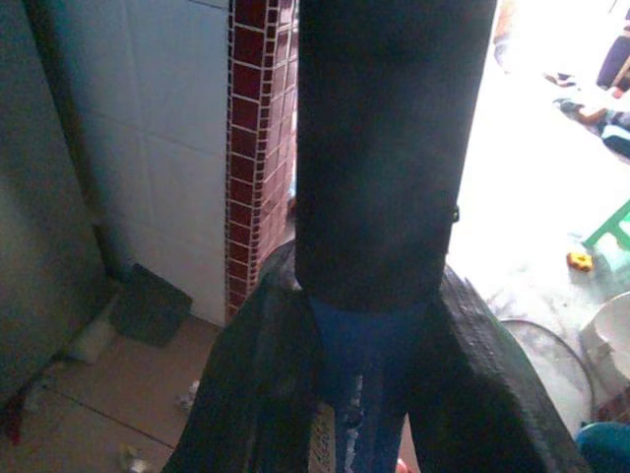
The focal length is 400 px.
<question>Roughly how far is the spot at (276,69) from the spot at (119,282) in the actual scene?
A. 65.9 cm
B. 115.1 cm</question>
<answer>A. 65.9 cm</answer>
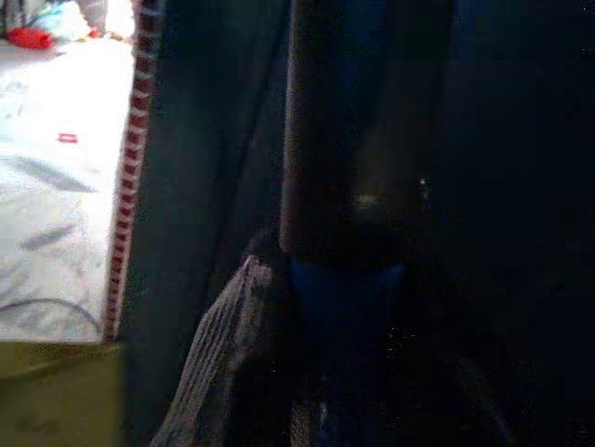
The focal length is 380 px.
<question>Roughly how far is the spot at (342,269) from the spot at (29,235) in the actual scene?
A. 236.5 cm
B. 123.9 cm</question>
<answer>B. 123.9 cm</answer>
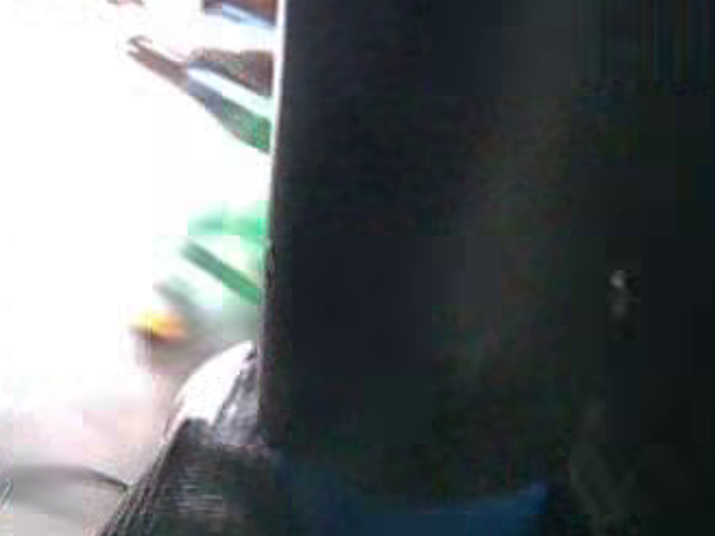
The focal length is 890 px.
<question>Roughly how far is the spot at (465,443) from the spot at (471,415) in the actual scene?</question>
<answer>0.2 cm.</answer>
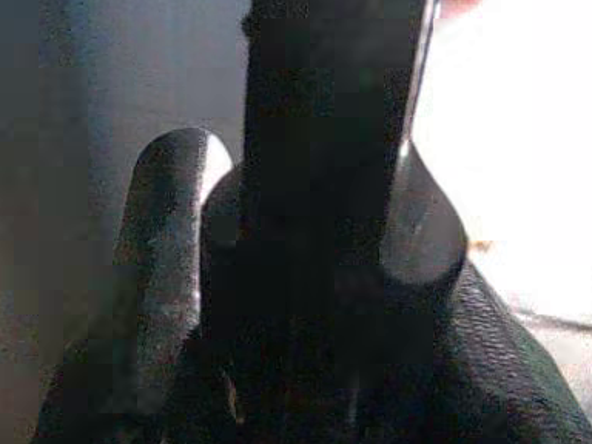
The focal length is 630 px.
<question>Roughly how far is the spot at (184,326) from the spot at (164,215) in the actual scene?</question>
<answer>1.8 cm.</answer>
